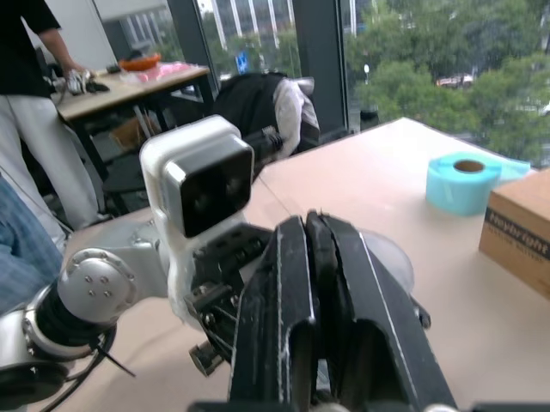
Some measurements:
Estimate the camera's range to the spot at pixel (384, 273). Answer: roughly 69 millimetres
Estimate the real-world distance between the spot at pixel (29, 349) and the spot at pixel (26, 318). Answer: roughly 25 millimetres
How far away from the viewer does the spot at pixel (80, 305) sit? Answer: roughly 244 millimetres
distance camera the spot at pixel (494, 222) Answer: roughly 364 millimetres
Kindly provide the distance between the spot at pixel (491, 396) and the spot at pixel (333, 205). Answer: roughly 311 millimetres
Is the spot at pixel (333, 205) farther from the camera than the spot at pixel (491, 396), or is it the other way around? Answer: the spot at pixel (333, 205)
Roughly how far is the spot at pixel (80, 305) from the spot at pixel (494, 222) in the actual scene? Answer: roughly 402 millimetres
